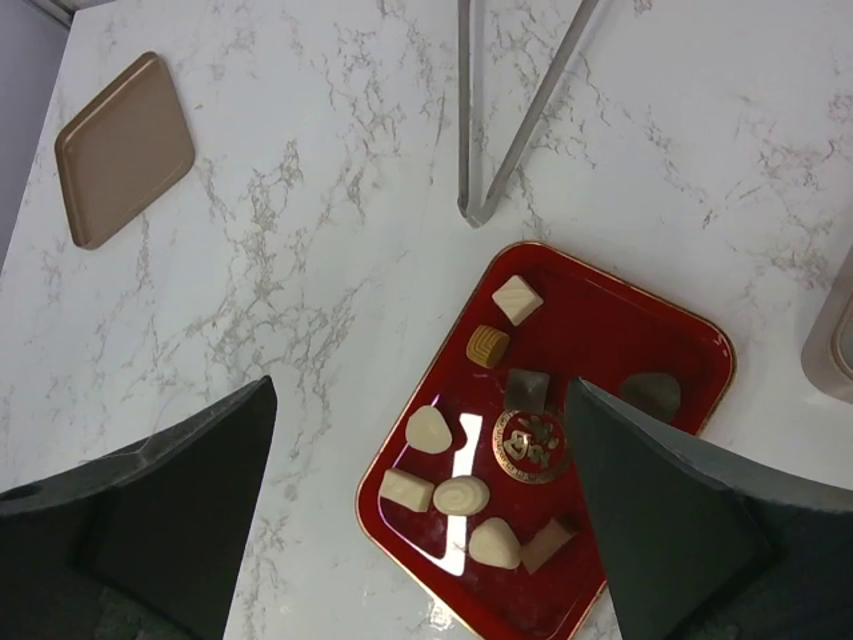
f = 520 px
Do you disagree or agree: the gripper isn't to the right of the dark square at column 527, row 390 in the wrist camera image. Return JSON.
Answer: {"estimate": "agree"}
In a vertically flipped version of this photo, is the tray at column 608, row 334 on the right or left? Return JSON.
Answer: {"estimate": "right"}
